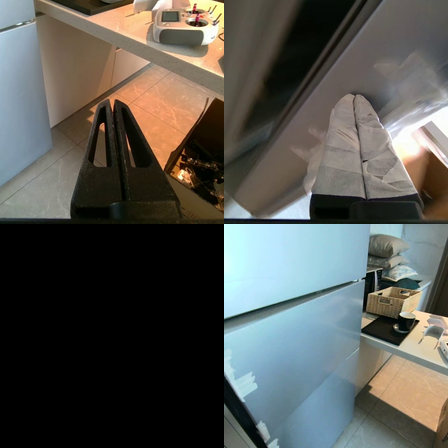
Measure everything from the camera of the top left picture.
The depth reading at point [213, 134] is 40.3 inches.
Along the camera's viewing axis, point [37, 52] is 29.4 inches out.
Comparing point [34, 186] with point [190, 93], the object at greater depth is point [190, 93].
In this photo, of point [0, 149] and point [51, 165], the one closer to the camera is point [0, 149].
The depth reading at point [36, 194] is 38.1 inches.
